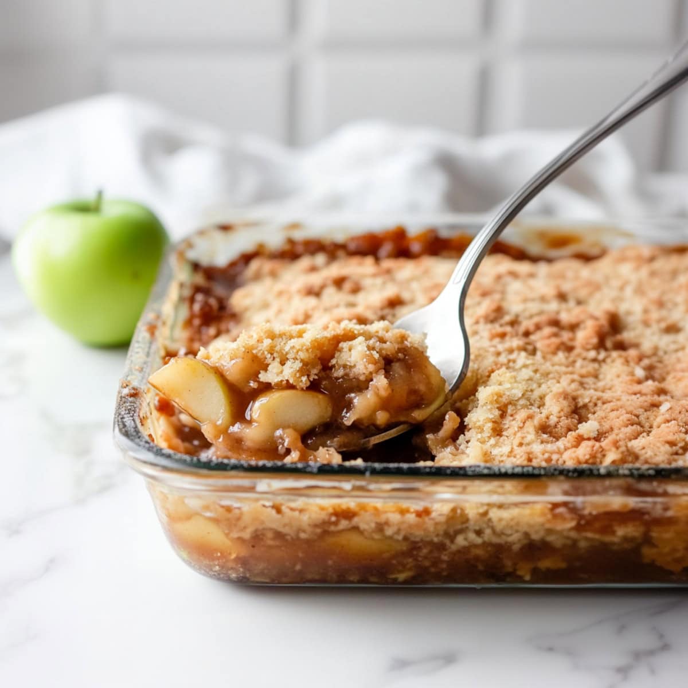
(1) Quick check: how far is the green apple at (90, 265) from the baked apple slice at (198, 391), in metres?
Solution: They're about 0.201 metres apart.
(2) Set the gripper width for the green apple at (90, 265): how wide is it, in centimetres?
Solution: Around 7.5 centimetres, I'd say.
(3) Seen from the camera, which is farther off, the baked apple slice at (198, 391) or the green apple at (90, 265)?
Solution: Probably the green apple.
